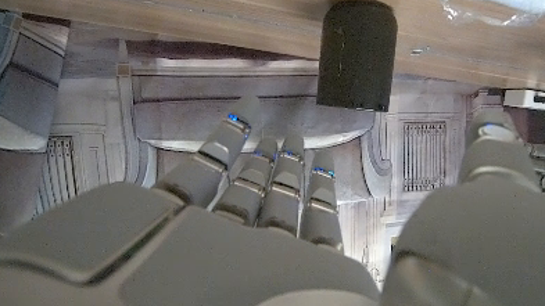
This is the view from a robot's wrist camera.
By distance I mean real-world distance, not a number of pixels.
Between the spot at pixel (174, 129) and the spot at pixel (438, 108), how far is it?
about 693 millimetres
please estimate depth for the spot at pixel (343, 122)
about 762 millimetres
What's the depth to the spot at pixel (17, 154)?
about 685 millimetres
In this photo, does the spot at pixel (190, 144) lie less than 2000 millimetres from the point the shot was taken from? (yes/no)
yes
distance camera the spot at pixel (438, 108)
about 808 millimetres
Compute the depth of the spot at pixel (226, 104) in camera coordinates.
about 751 millimetres
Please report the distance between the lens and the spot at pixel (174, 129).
about 734 millimetres
